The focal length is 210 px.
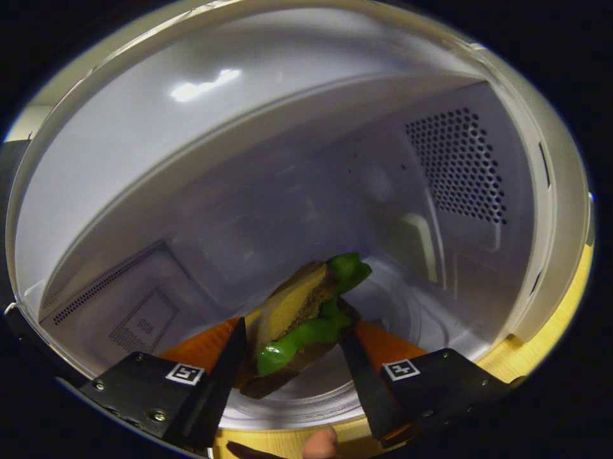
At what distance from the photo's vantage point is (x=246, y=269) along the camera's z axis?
24.4cm

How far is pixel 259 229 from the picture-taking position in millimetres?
226

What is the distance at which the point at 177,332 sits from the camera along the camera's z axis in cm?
17.6

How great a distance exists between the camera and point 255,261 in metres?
0.241

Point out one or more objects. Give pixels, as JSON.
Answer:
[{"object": "sandwich", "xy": [297, 319]}]
